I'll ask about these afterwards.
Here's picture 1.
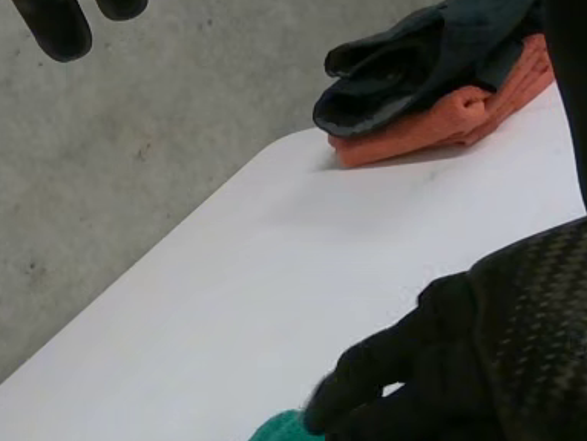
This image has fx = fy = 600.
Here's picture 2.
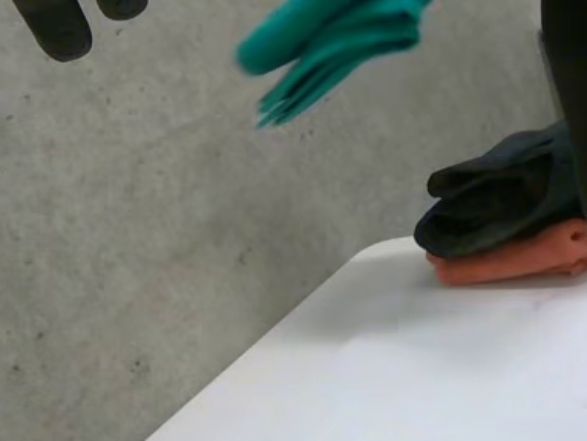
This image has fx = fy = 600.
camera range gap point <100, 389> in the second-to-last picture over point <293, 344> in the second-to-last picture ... 3 in
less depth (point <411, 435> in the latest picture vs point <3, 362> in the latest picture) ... Point <411, 435> in the latest picture
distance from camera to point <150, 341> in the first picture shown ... 22 in
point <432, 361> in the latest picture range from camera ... 22 in
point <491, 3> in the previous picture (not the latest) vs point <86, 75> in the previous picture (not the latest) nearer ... Point <491, 3> in the previous picture (not the latest)
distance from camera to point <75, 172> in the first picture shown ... 28 in
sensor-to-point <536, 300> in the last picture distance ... 23 in
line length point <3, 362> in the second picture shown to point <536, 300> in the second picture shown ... 21 in
